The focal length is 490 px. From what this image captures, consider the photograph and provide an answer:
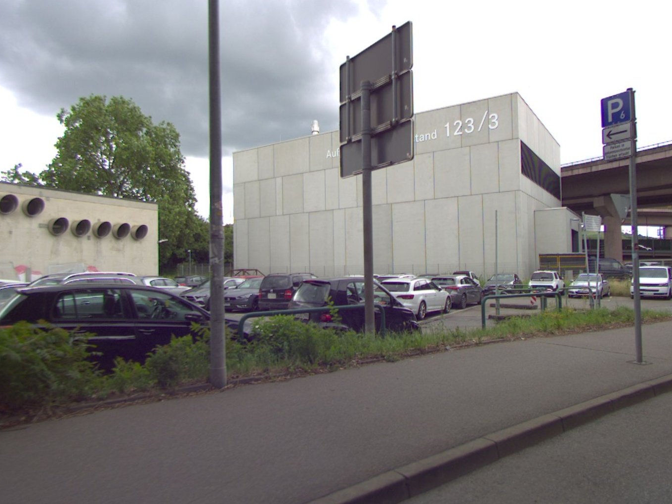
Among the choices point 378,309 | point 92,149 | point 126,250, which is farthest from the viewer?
point 92,149

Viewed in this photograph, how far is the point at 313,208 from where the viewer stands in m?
54.4

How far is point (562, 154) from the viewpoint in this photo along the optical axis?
6105 centimetres

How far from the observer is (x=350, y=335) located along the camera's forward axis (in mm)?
8414

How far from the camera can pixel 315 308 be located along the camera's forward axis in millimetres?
8136

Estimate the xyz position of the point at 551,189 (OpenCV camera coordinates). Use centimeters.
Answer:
(2322, -649, 5404)

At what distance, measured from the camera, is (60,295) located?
6.36 metres

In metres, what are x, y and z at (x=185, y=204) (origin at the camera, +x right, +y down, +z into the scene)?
(-15.29, -4.65, 49.34)

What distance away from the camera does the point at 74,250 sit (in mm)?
31074

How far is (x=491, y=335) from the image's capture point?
887cm

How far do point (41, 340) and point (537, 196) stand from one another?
159ft

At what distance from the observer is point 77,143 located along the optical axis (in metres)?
44.1

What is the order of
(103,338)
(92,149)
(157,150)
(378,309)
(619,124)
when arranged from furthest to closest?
(157,150) → (92,149) → (378,309) → (619,124) → (103,338)

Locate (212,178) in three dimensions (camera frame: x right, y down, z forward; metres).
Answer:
(-1.39, -0.79, 5.49)

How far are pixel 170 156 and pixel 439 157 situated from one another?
25790 millimetres

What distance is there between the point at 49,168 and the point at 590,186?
207 feet

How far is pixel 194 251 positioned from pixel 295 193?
30303 millimetres

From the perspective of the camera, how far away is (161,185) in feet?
181

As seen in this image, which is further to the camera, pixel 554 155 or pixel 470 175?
pixel 554 155

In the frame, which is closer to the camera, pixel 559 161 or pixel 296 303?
pixel 296 303

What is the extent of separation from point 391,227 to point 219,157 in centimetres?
4413

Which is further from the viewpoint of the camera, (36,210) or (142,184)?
(142,184)

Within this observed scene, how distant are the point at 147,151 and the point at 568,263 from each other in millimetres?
38094
